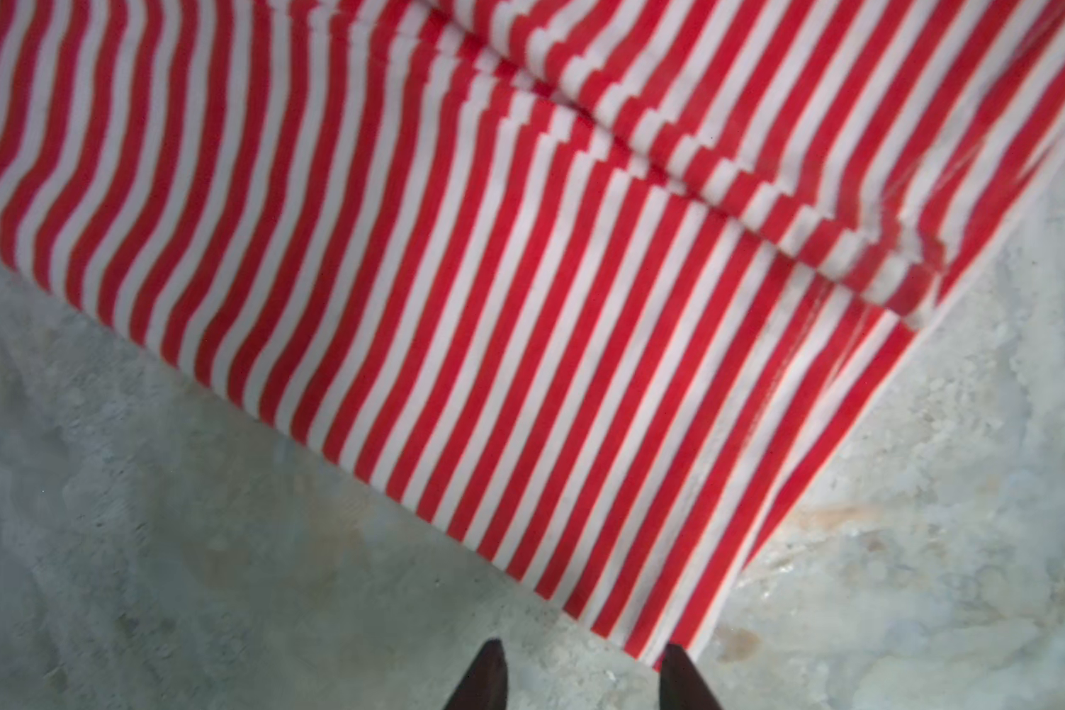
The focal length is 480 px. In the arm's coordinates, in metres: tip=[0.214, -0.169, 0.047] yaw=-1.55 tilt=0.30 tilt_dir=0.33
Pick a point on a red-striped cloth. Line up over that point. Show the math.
Red-striped cloth: pixel (554, 225)
Going straight down, the gripper lands at: (588, 565)
Offset right in the image: about -0.008 m
Offset up in the image: about 0.082 m
Image right, in the arm's axes = (cos(yaw), sin(yaw)) = (cos(-1.55), sin(-1.55)) = (0.021, -1.000)
Image up, in the arm's axes = (-sin(yaw), cos(yaw)) = (1.000, 0.021)
Move = offset right * image right + offset up * image up = -0.008 * (0.021, -1.000) + 0.082 * (1.000, 0.021) = (0.082, 0.010) m
Target = tip + move = (0.214, -0.169) + (0.082, 0.010) = (0.296, -0.159) m
Length of the move = sqrt(0.082^2 + 0.010^2) = 0.083 m
Lined up already (within 0.02 m)? 0.083 >= 0.02, so no
